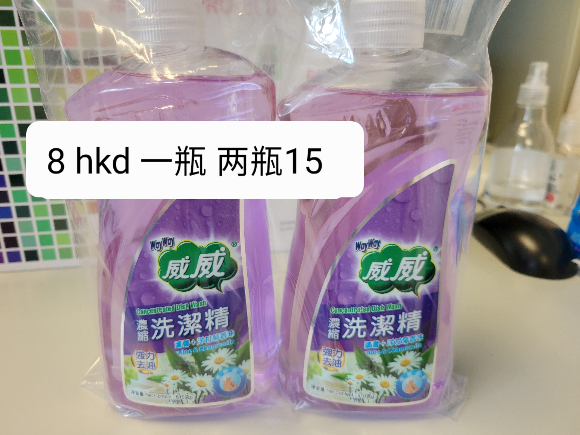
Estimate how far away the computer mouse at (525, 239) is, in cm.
39.9
